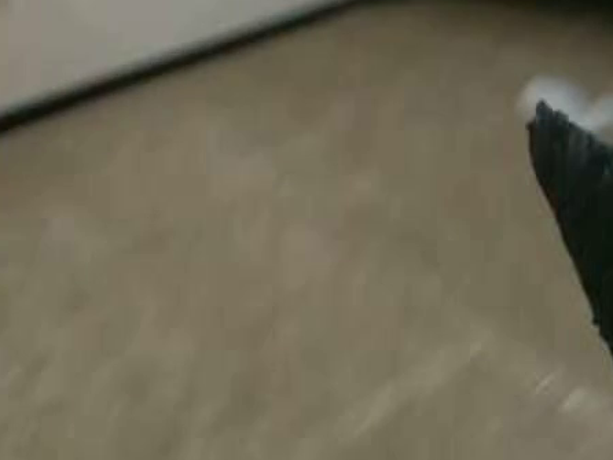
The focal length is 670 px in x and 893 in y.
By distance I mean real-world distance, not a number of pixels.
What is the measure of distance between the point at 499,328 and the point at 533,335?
0.143 ft

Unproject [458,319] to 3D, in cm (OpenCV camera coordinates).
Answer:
(21.2, 9.3, 101.8)

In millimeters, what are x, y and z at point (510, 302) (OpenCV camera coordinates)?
(290, 75, 1038)

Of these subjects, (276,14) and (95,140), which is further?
(276,14)

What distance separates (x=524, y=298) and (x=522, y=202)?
25.0 centimetres

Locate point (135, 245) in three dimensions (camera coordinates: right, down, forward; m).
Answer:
(-0.332, 0.021, 1.262)

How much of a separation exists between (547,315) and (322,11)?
1.51m

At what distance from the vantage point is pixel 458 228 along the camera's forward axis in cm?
120.8

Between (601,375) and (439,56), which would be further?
(439,56)

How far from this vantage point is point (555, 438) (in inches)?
33.09

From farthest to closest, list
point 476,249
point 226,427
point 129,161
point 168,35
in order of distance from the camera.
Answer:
1. point 168,35
2. point 129,161
3. point 476,249
4. point 226,427

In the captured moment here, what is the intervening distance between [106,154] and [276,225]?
58.2cm

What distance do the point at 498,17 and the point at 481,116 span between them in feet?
2.20

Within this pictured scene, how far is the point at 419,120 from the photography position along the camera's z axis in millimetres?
1589

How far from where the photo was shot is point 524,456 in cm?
82.1

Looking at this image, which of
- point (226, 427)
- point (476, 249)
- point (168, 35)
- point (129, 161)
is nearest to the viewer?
point (226, 427)

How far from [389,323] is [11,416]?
55.4cm

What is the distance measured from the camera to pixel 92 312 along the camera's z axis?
110.3cm

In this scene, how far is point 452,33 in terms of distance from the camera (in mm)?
2040

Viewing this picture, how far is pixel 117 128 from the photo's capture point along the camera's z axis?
175.3cm

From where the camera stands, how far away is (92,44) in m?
1.89

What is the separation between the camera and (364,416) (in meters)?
0.88

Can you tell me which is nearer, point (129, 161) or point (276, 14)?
point (129, 161)
